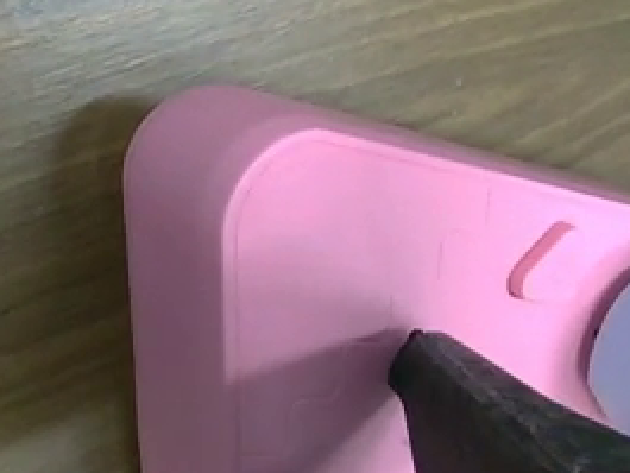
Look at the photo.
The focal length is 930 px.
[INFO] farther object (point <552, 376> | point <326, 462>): point <552, 376>
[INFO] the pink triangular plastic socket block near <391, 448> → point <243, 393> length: 3.4 cm
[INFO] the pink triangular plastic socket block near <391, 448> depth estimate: 15.6 cm
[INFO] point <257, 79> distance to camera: 17.7 cm
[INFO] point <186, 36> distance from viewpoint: 16.9 cm
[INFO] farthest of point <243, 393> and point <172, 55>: point <172, 55>
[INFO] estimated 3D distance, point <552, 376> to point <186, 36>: 9.1 cm
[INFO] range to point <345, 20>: 18.4 cm
